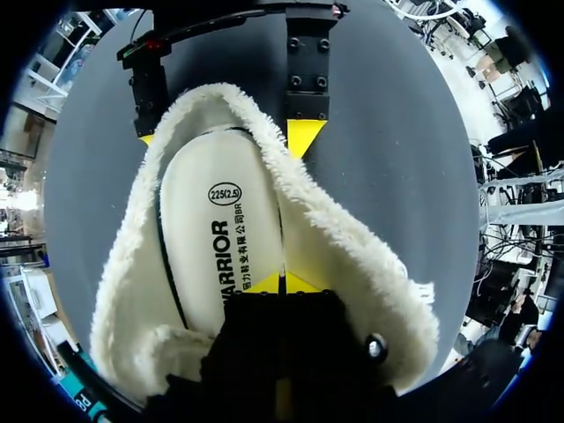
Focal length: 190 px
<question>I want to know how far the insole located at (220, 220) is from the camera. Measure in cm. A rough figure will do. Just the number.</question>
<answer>9</answer>
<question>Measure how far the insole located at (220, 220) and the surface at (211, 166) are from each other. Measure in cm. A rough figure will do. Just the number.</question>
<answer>3</answer>
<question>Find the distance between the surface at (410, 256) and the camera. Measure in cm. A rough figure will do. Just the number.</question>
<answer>12</answer>
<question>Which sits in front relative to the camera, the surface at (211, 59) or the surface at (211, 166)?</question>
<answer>surface at (211, 166)</answer>
